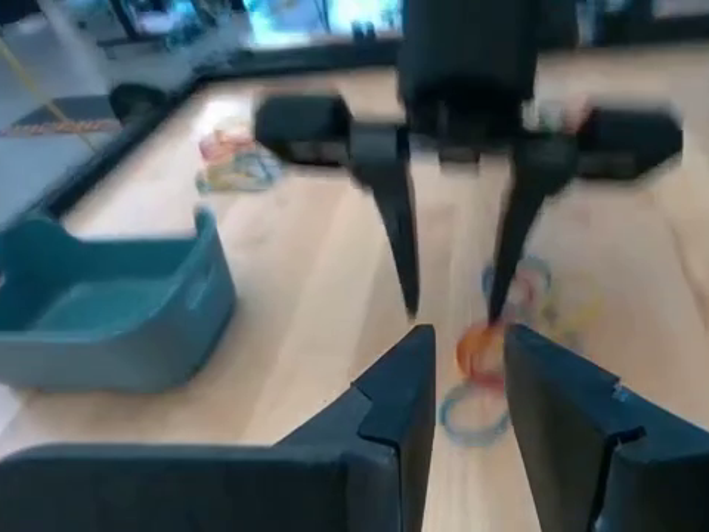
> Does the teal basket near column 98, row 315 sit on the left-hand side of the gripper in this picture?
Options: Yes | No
Yes
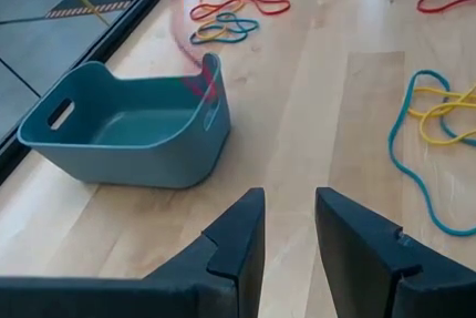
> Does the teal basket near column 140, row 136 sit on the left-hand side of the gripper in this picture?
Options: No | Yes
Yes
